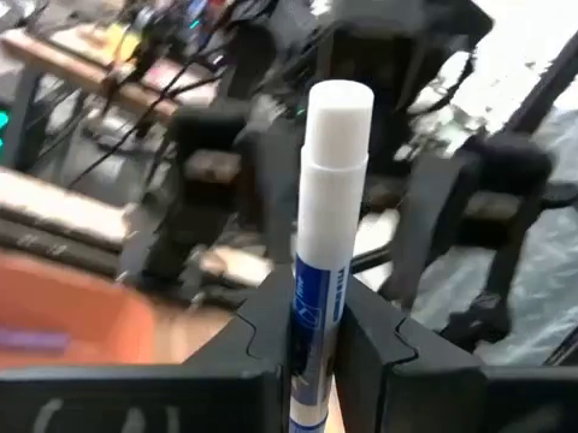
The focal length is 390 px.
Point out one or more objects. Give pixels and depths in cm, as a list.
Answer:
- blue-and-white marker (325,241): 6.9 cm

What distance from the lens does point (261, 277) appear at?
0.730 m

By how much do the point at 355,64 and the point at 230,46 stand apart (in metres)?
0.363

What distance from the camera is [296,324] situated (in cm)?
8.0

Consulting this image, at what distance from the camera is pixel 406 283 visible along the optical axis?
0.476 ft

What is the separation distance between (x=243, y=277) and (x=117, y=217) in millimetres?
241

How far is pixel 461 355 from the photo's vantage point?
0.063 m

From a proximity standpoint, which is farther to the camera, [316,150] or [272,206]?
[272,206]

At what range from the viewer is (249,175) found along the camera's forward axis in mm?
194

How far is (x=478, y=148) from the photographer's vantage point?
0.192 meters

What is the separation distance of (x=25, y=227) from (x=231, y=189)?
441mm

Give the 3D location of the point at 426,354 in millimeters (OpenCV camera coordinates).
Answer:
(22, 22, 62)

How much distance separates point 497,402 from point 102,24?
244.5 cm

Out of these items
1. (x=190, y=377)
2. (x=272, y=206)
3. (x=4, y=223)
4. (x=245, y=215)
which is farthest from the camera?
(x=4, y=223)

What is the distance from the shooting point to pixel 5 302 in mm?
366

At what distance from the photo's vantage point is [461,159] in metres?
0.182

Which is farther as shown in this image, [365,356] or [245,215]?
[245,215]

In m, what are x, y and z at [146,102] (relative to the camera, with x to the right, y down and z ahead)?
(-0.522, -0.416, 1.411)
